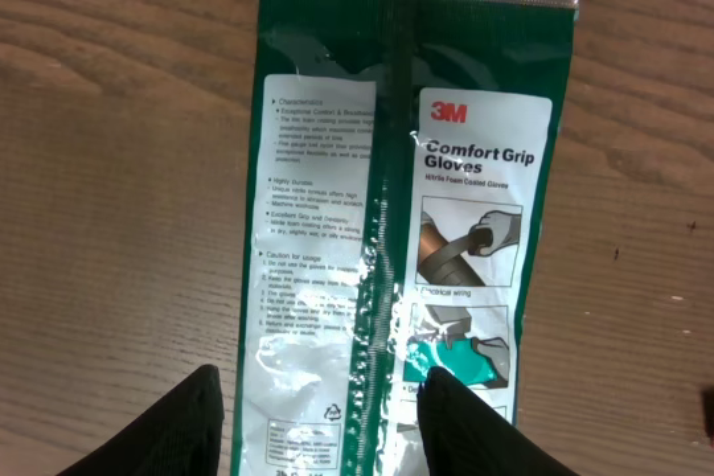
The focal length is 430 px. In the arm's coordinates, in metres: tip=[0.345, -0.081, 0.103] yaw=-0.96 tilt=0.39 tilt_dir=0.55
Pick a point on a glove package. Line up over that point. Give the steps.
Glove package: at (410, 86)
Spot straight below the gripper: (310, 297)
Error right in the image ≈ 0.042 m
Error up in the image ≈ 0.093 m
Image right, in the arm's axes = (cos(yaw), sin(yaw)) = (cos(-0.96), sin(-0.96)) = (0.574, -0.819)
Image up, in the arm's axes = (-sin(yaw), cos(yaw)) = (0.819, 0.574)
Move = error right × image right + error up × image up = 0.042 × (0.574, -0.819) + 0.093 × (0.819, 0.574) = (0.100, 0.019) m
Goal = tip + move = (0.345, -0.081) + (0.100, 0.019) = (0.445, -0.062) m
Length of the move = √(0.100² + 0.019²) = 0.102 m
Lined up before moving (within 0.02 m)? 0.102 ≥ 0.02, so no
